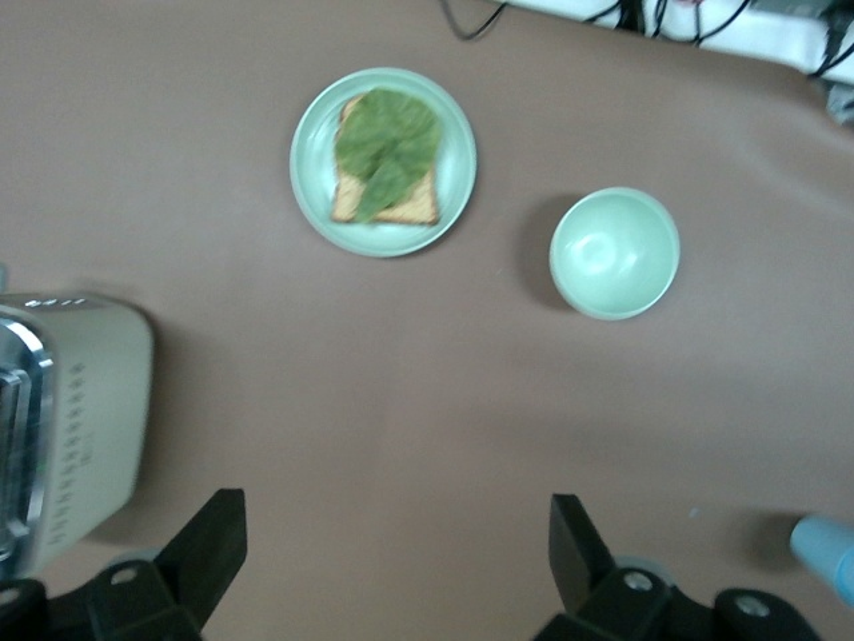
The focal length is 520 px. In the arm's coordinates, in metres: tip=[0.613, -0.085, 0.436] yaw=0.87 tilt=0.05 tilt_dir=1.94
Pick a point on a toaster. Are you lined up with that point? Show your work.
Toaster: pixel (75, 350)
Going straight down, the gripper lands at: (414, 362)
Error right in the image: about -0.297 m
Error up in the image: about 0.032 m
Image right, in the arm's axes = (cos(yaw), sin(yaw)) = (cos(0.87), sin(0.87)) = (0.645, 0.764)
Image up, in the arm's axes = (-sin(yaw), cos(yaw)) = (-0.764, 0.645)
Move = error right * image right + error up * image up = -0.297 * (0.645, 0.764) + 0.032 * (-0.764, 0.645) = (-0.216, -0.206) m
Goal = tip + move = (0.613, -0.085) + (-0.216, -0.206) = (0.397, -0.291) m
Distance to move = sqrt((-0.216)^2 + (-0.206)^2) = 0.298 m
Lined up (within 0.02 m)? 0.298 >= 0.02, so no
